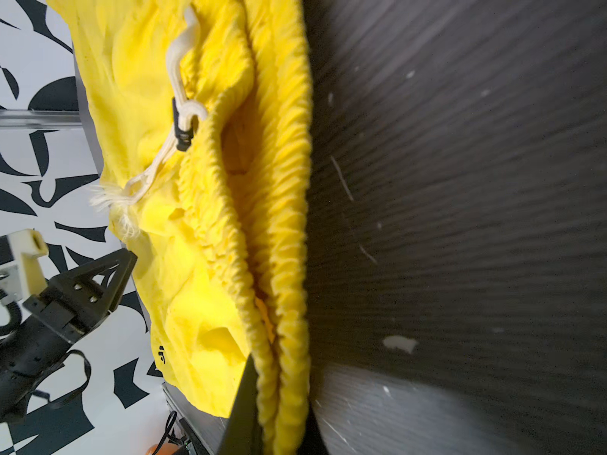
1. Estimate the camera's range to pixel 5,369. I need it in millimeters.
It's 248 mm away.
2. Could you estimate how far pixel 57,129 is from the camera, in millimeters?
That's 641 mm.
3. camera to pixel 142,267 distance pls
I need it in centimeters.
Around 31.2 cm.
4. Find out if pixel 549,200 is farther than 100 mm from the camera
nope
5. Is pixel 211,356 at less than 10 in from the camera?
yep
